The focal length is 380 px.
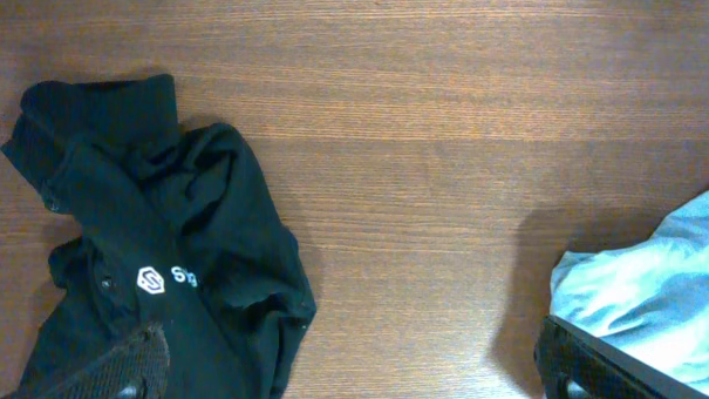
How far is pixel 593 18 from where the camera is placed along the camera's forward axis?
0.37 meters

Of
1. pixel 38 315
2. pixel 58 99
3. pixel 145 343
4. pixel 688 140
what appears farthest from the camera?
pixel 688 140

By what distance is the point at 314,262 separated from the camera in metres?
0.35

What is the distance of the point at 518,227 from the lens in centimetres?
35.2

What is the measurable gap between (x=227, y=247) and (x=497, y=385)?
0.27m

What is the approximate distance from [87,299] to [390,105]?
12.19 inches

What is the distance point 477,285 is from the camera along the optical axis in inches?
13.66

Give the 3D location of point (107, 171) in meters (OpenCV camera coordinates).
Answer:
(-0.180, -0.020, 0.274)

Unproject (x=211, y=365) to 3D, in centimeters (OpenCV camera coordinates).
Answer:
(-10.9, 12.6, 28.6)

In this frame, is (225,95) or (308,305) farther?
(225,95)

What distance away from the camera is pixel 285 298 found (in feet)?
1.04

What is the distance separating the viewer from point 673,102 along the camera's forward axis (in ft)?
1.20

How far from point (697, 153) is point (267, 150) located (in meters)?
0.41

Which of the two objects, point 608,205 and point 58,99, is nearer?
point 58,99

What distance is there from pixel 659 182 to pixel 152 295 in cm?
45.2

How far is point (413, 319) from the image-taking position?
0.34 meters

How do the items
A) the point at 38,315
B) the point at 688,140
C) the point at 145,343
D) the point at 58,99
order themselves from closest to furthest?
the point at 145,343
the point at 58,99
the point at 38,315
the point at 688,140

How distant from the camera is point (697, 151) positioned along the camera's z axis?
0.36 m

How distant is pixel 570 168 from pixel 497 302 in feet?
0.47

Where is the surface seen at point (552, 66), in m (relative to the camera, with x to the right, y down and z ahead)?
(0.191, -0.128, 0.366)

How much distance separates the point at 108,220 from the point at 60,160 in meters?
0.06

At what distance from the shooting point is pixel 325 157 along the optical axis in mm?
356
